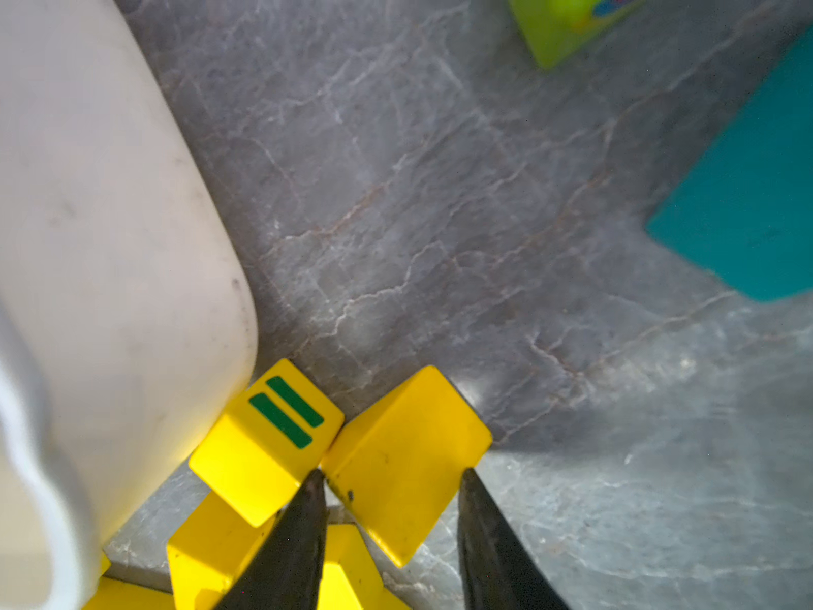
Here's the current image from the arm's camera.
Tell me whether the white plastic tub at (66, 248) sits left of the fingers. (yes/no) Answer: yes
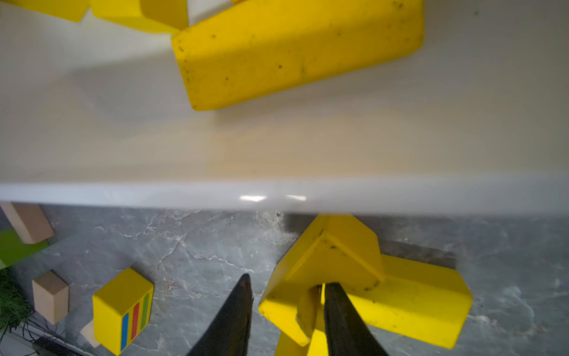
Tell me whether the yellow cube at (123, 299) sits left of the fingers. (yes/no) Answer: yes
